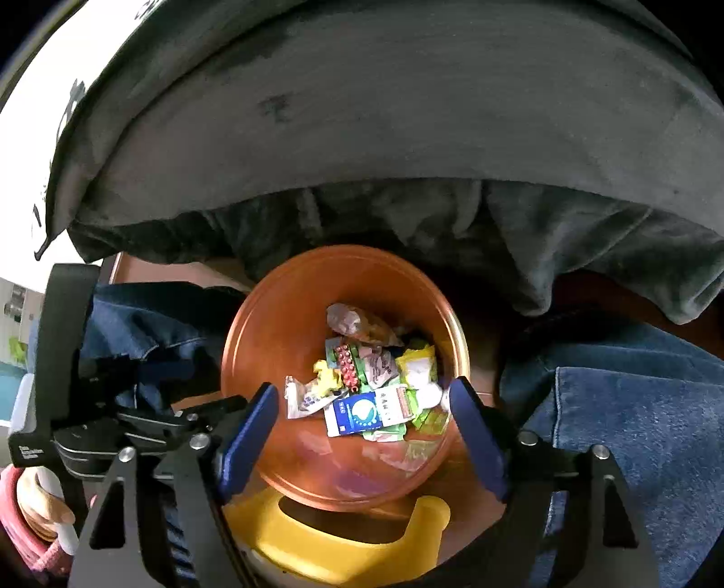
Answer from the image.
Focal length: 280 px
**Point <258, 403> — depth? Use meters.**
Around 0.10 m.

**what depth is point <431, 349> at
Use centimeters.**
Around 36 cm.

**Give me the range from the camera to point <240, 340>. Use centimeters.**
Around 27 cm.

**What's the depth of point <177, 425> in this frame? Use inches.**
Around 4 in.

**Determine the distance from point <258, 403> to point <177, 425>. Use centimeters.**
Around 6 cm.

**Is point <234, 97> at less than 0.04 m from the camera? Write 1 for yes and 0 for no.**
0

